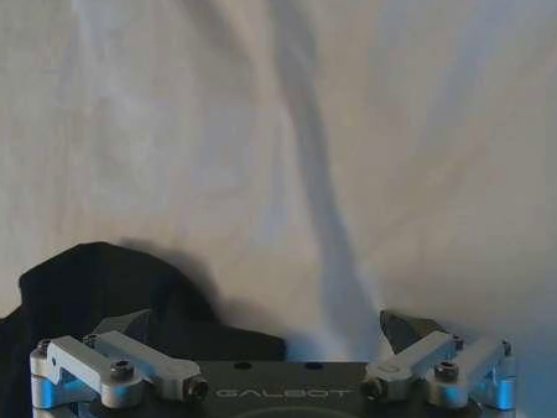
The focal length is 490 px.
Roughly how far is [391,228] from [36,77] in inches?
19.50

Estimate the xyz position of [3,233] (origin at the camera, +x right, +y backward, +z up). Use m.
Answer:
(-0.291, -0.489, -0.026)

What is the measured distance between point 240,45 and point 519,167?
198 mm

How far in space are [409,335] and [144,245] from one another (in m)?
0.211

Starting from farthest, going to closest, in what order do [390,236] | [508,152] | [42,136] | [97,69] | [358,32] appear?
1. [42,136]
2. [97,69]
3. [358,32]
4. [390,236]
5. [508,152]

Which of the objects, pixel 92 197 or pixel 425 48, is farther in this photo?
pixel 92 197

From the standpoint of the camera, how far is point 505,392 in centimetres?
15.5

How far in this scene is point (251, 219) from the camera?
0.914 ft

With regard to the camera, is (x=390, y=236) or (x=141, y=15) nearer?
(x=390, y=236)

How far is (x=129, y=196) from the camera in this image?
36.0cm

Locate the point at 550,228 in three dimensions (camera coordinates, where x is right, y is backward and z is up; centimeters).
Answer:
(9.6, -17.8, -0.7)

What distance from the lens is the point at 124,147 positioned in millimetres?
378

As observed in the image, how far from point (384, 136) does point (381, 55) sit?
4.7cm

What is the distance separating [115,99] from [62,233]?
0.124m

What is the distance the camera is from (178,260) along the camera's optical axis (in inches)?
12.18

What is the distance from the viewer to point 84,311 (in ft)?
1.114

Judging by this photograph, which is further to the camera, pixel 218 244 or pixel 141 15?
pixel 141 15

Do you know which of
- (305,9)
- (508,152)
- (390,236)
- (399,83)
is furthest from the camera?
(305,9)

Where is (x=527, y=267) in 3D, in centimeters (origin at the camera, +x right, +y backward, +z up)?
(8.9, -17.9, -2.1)

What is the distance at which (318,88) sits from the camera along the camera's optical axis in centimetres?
27.3

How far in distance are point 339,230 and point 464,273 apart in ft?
0.211

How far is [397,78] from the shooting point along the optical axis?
0.244m

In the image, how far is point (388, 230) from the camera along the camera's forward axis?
0.725ft
